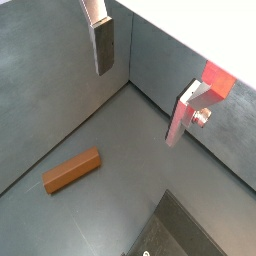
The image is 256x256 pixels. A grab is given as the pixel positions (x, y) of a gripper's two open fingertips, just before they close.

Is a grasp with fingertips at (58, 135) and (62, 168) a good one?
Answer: No

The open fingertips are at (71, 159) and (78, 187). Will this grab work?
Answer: Yes

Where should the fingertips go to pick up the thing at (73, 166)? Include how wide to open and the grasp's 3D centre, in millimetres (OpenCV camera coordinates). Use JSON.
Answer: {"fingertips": [[62, 160], [88, 187]], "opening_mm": 70, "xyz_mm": [-94, 62, 294]}

